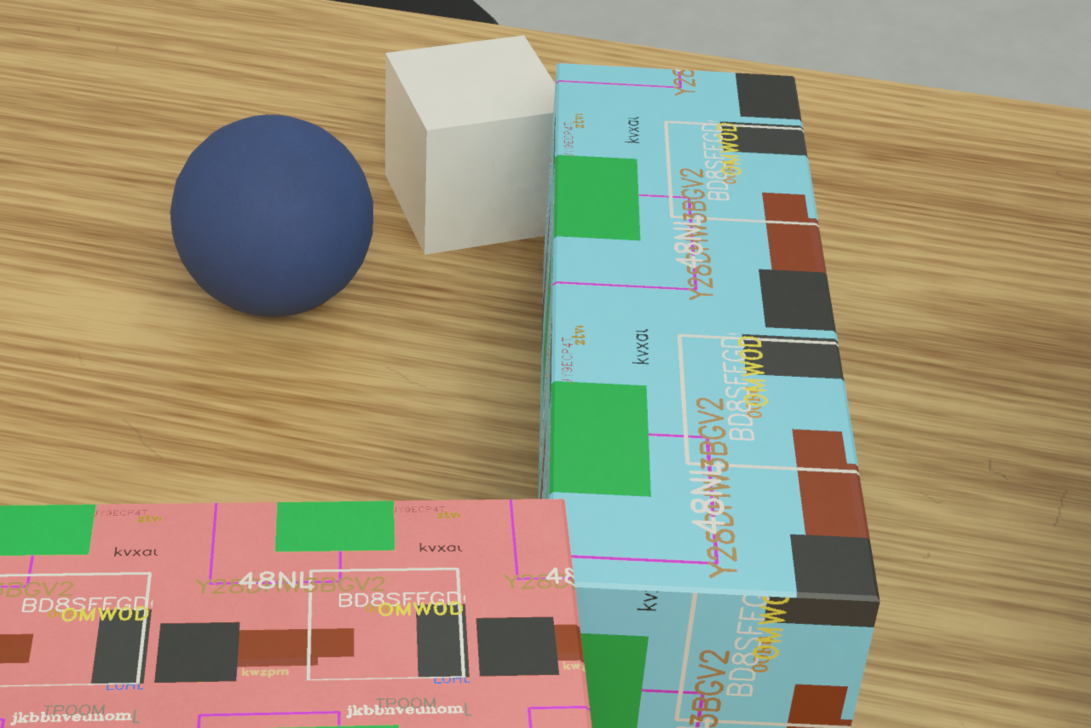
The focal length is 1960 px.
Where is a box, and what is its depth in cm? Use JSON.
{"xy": [699, 406], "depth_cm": 43.8}
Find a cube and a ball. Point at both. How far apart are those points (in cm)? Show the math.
Cube: pixel (470, 141), depth ≈ 57.0 cm
Ball: pixel (272, 216), depth ≈ 52.5 cm
Difference in the image plane ≈ 5.7 cm
Depth difference = 57.0 - 52.5 = 4.5 cm
Straight-line distance = √(difference in the image plane² + depth difference²) = √(5.7² + 4.5²) = 7.3 cm
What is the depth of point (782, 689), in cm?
41.2
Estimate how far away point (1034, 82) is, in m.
2.363
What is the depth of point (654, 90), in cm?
54.0
